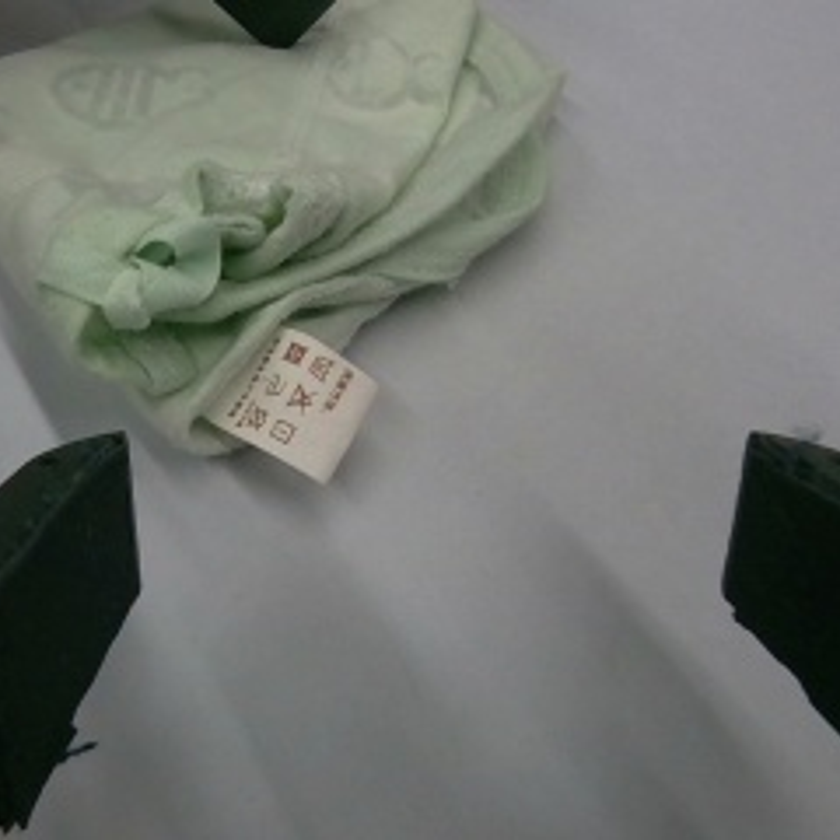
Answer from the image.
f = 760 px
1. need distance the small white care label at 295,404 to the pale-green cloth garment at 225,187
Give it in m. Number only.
0.042
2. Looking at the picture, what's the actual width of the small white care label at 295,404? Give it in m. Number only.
0.024
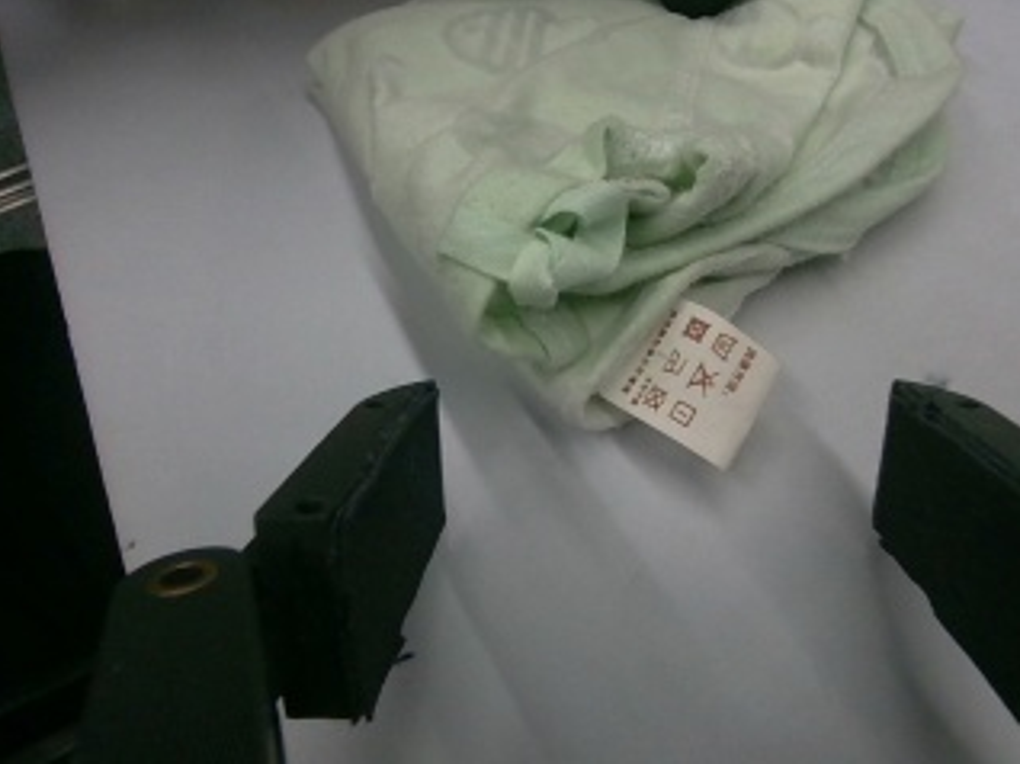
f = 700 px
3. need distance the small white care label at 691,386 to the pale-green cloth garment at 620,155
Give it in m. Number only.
0.042
